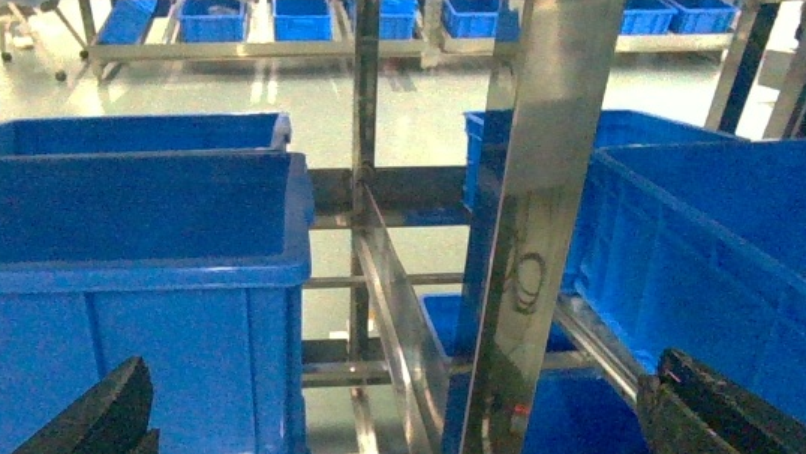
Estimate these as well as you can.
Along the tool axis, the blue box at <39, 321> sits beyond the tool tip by 225 mm.
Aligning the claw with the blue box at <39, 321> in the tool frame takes 205 mm to the left and 175 mm down.
